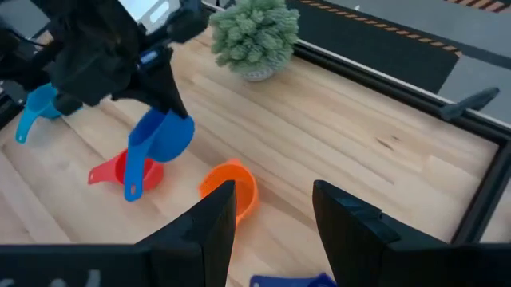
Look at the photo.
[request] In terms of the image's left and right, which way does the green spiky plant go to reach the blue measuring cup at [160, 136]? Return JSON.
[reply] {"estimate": "left"}
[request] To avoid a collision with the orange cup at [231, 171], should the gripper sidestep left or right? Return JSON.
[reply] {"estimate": "right"}
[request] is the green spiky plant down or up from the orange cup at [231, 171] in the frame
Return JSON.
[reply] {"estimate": "up"}
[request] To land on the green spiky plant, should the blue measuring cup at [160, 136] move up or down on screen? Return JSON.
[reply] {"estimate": "up"}
